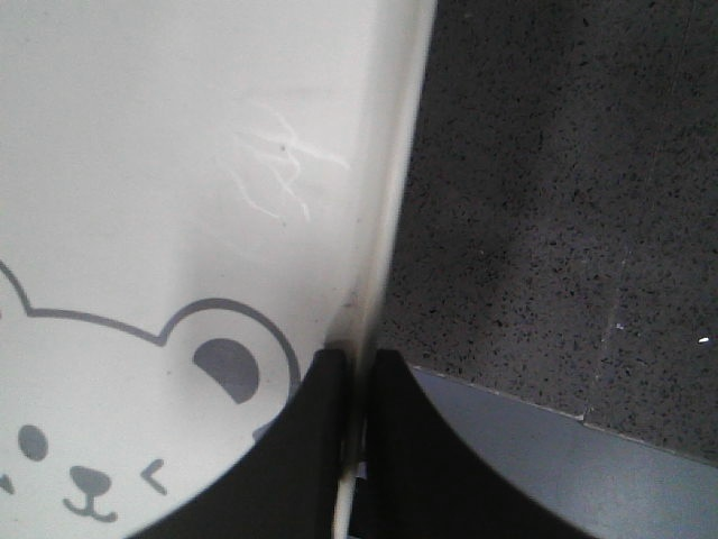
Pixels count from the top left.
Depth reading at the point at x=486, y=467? About 7.5cm.
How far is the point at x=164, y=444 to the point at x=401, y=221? About 18.0cm.
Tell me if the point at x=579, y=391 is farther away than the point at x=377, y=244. Yes.
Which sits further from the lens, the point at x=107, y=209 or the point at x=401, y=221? The point at x=401, y=221.
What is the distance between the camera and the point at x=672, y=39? About 28.8cm.
